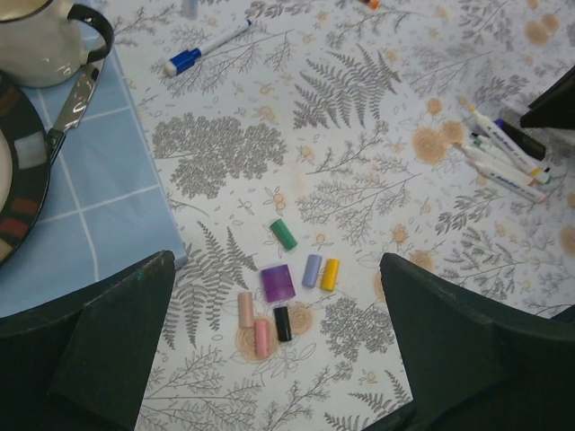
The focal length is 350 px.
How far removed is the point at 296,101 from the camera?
0.382 m

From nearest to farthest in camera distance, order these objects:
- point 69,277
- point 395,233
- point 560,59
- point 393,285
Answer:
1. point 393,285
2. point 69,277
3. point 395,233
4. point 560,59

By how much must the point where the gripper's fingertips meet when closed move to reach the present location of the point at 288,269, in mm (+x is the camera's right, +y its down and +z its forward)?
(9, 29, 179)

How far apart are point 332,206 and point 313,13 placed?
0.777 ft

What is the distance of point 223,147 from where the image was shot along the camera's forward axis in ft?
1.150

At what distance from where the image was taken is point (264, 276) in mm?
323

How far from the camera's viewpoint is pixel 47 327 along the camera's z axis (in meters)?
0.071

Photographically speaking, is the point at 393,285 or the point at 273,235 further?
the point at 273,235

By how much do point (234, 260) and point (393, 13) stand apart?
0.372 m

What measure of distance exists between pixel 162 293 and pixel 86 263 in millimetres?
196

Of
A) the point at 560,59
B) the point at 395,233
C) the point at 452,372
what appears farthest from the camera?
the point at 560,59

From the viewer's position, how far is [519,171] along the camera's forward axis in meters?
0.422

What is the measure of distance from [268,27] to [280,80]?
0.068m

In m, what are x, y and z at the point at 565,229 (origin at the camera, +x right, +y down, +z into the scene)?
(0.354, 0.013, 0.433)

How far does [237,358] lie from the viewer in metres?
0.310

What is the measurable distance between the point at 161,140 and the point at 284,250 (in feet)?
0.520

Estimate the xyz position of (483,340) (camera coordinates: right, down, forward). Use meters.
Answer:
(0.044, 0.026, 0.075)

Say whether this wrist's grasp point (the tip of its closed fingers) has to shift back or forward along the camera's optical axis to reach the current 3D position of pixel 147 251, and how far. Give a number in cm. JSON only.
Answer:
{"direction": "forward", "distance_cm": 14.7}

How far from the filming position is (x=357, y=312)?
34.5cm

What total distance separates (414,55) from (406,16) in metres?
0.057

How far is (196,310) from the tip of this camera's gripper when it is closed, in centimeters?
18.8

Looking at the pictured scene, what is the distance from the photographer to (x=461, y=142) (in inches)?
16.69

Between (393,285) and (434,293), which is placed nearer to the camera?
(434,293)

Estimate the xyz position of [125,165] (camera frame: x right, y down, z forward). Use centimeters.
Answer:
(-14.3, -4.9, 32.2)

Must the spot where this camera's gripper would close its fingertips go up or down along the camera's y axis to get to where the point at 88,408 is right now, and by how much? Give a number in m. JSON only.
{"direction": "down", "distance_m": 0.028}

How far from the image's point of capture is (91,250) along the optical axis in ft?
0.976
